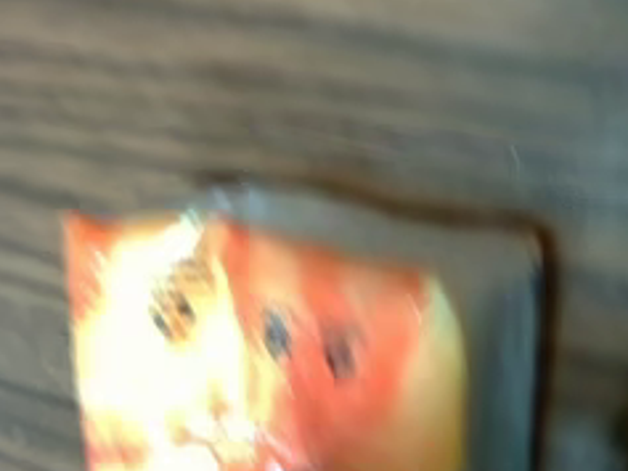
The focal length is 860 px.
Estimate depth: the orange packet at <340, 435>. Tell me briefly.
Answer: Close to 10.1 cm.
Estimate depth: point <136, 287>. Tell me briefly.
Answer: Close to 11.9 cm.
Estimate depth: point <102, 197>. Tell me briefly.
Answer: Close to 12.9 cm.
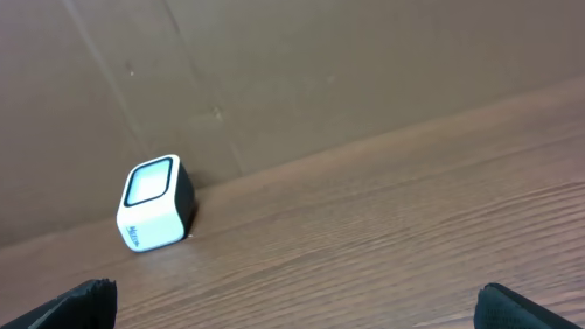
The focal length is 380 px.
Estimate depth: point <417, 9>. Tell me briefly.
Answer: Close to 53.7 cm.
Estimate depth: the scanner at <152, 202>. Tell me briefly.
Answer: Close to 52.0 cm.
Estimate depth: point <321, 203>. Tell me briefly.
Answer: Close to 49.1 cm.
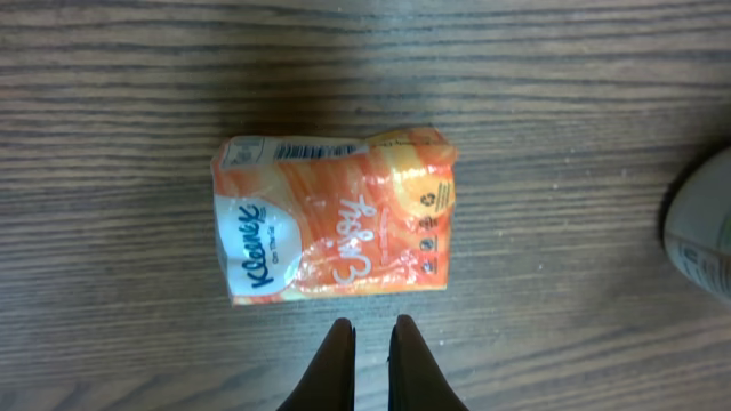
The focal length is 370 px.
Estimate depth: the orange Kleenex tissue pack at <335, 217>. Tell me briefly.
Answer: Close to 10.9 cm.
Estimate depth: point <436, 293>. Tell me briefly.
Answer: Close to 16.2 cm.
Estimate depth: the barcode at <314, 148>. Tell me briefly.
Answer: Close to 11.2 cm.
